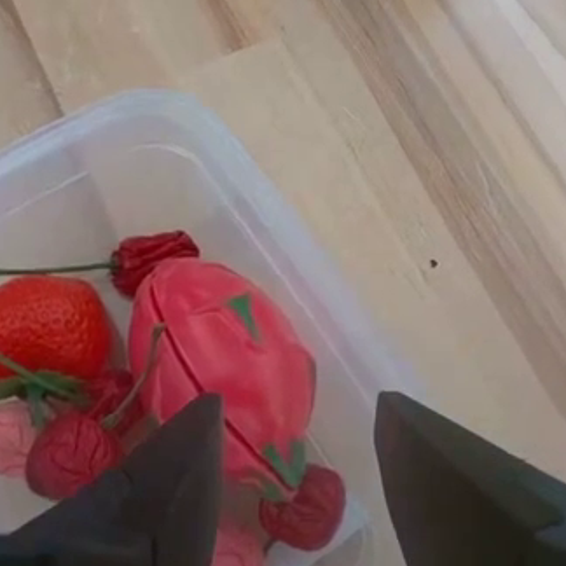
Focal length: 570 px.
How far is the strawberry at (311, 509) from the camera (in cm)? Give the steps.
Real size ≈ 2.4 cm
Endpoints: (275, 537), (343, 485)
Size in pixels = √((343 − 275)² + (537 − 485)²) = 86 px
Depth = focal length × real size ÷ size in pixels = 570 × 2.4 ÷ 86 = 15.9 cm
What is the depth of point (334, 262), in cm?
20.5
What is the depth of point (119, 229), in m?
0.204
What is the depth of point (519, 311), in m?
0.203
